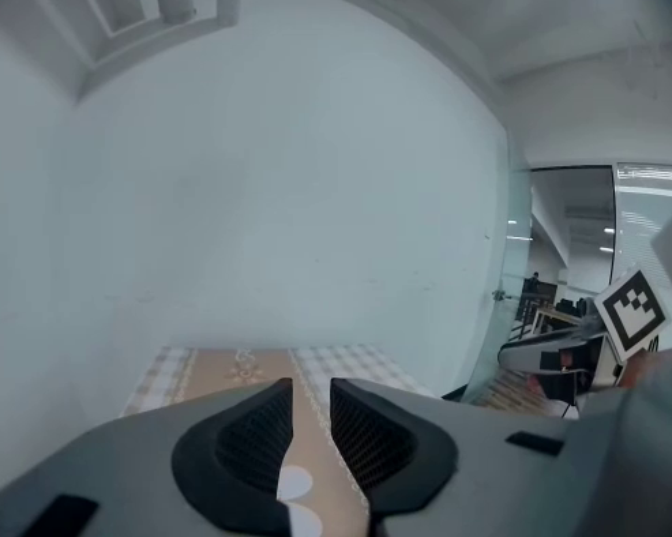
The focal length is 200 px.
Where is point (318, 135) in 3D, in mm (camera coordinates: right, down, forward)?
(-58, -506, 713)

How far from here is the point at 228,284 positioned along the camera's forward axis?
2.085 ft

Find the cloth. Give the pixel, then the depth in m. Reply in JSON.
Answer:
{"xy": [240, 371], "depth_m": 0.491}

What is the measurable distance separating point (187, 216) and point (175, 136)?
274 mm

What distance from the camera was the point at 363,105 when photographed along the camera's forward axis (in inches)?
30.69

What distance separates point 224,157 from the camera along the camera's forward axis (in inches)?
22.75

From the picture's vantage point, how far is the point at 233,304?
650mm

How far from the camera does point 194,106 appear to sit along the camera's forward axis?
0.500m

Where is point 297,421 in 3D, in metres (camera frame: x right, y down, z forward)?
(-0.075, 0.324, 0.366)

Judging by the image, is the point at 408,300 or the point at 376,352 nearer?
the point at 376,352

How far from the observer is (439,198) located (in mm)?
1068

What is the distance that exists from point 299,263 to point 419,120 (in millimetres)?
972

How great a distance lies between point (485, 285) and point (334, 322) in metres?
1.362

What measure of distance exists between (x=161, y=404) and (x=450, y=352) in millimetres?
1638

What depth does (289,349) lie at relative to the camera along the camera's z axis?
67.0 cm

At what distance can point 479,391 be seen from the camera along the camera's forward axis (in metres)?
1.592

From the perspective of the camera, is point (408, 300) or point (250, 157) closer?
point (250, 157)

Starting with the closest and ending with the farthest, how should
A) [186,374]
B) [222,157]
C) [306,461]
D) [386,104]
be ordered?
[306,461] < [186,374] < [222,157] < [386,104]
